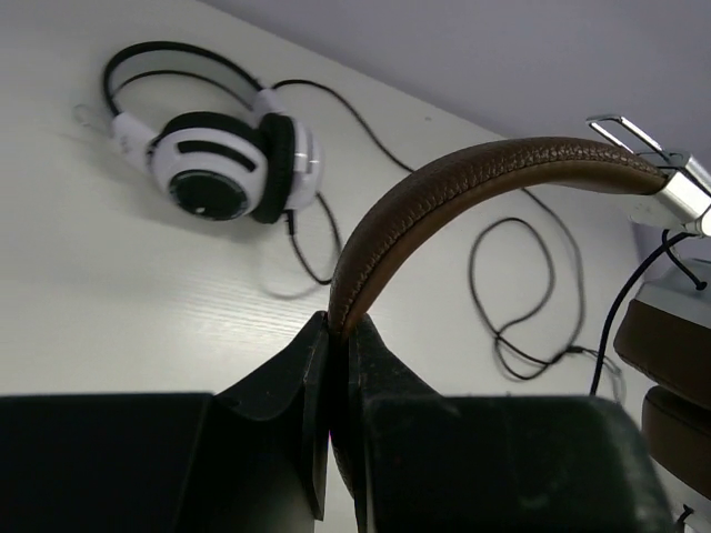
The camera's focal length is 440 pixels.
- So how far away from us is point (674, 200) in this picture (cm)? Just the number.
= 12.9
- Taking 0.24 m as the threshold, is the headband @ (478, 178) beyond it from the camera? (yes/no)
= No.
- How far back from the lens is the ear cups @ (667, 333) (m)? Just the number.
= 0.156
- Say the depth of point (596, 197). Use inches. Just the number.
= 30.5
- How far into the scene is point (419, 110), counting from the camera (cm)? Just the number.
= 60.8
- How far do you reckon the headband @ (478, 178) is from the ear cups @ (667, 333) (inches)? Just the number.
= 4.0
